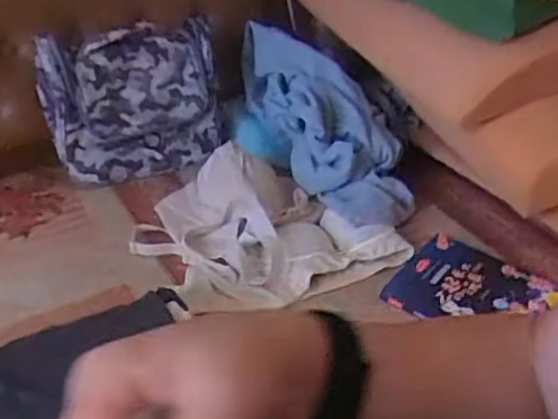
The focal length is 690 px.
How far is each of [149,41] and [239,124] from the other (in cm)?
18.4

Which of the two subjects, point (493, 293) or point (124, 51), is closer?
point (493, 293)

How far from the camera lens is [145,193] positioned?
102.9 cm

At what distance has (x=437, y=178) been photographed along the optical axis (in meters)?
0.993

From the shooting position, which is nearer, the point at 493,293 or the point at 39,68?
the point at 493,293

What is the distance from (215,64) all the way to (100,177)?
0.237 m

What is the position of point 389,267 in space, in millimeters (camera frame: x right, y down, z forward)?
(144, 75, 892)

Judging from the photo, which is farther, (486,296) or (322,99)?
(322,99)

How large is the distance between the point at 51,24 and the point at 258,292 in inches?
20.73

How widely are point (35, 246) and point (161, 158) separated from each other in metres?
0.231

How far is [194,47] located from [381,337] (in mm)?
699

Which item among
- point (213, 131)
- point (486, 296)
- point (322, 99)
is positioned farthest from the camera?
point (213, 131)

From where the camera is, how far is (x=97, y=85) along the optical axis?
0.968m

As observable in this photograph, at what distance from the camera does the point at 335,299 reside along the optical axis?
0.856 m

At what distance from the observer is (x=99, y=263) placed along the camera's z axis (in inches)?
35.96

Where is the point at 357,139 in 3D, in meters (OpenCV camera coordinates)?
(0.106, -0.095, 0.932)

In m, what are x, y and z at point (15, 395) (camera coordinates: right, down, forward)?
(-0.254, 0.179, 0.667)

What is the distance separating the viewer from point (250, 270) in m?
0.844

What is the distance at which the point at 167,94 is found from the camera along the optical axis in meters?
1.003

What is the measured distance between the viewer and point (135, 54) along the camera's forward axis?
975 mm

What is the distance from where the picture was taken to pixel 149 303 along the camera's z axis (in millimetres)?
762

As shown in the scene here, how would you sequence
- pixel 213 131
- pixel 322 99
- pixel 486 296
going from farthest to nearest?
pixel 213 131, pixel 322 99, pixel 486 296

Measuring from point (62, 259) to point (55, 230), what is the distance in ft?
0.202
